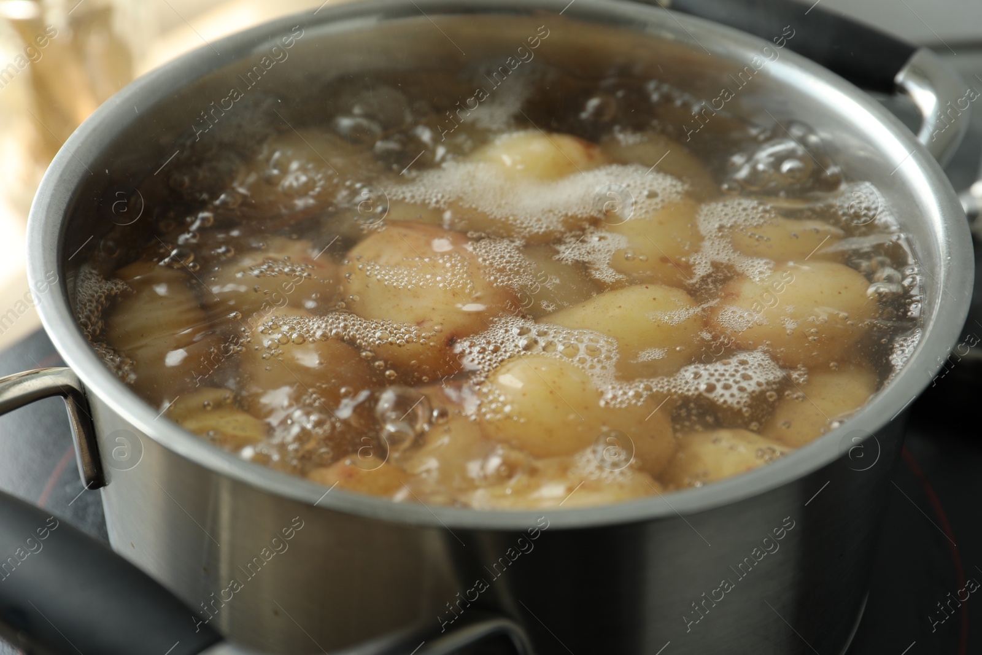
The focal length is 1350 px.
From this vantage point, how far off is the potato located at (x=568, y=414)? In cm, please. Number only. 33.9
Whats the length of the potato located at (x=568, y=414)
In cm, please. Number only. 5.0
